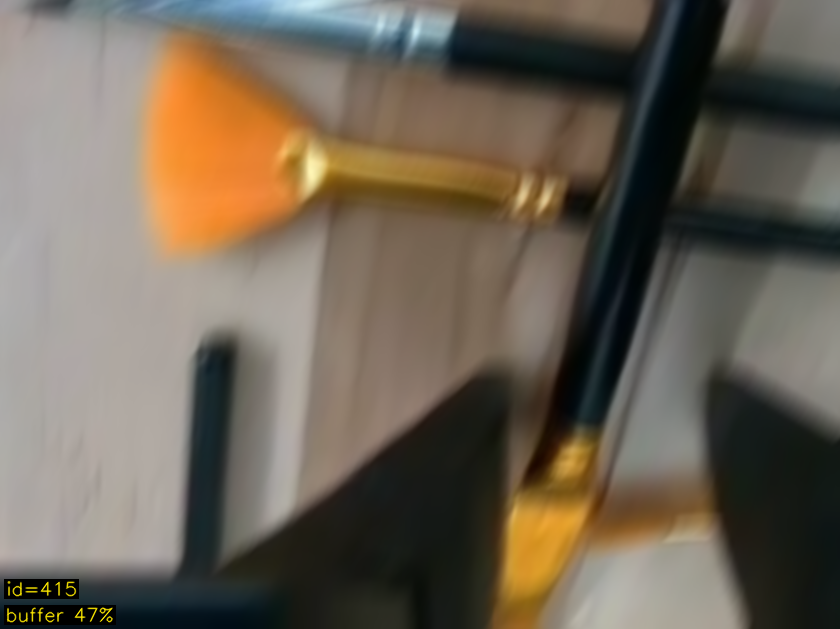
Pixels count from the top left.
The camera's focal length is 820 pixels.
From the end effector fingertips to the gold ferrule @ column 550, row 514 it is 14 millimetres.
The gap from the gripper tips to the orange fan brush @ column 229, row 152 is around 59 millimetres.
